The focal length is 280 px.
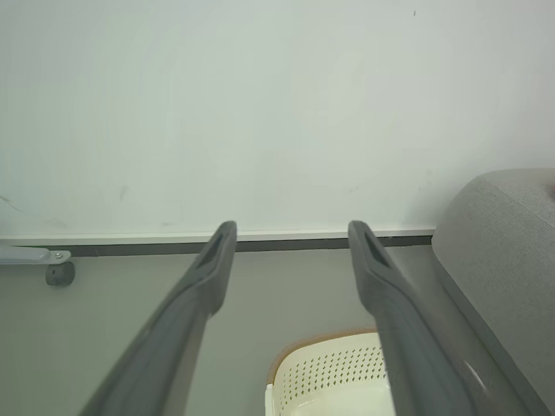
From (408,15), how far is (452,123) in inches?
10.61

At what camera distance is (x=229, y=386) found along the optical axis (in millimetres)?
503

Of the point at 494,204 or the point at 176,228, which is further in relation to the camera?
the point at 176,228

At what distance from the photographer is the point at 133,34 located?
502 mm

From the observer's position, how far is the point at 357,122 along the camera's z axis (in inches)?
24.61

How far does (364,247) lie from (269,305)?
1.967ft

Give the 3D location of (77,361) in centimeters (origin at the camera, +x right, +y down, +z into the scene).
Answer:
(-38.0, 29.2, 52.0)

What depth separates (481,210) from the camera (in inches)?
21.32

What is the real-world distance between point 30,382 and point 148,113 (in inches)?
21.41

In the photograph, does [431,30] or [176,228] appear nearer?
[431,30]

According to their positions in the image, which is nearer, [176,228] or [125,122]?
[125,122]

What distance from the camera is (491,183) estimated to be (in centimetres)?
54.6

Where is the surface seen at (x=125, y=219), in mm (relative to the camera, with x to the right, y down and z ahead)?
(-369, 29, 696)

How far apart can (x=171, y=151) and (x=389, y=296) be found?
0.616 metres

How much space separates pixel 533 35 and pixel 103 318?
110.3 centimetres

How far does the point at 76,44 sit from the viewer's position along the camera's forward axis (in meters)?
0.499

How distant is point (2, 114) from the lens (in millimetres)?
543

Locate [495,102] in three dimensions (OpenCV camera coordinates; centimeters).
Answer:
(51.4, -25.1, 62.7)

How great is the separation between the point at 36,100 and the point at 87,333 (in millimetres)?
466

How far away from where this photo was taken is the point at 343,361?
1.571 feet

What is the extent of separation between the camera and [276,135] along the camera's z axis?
623mm
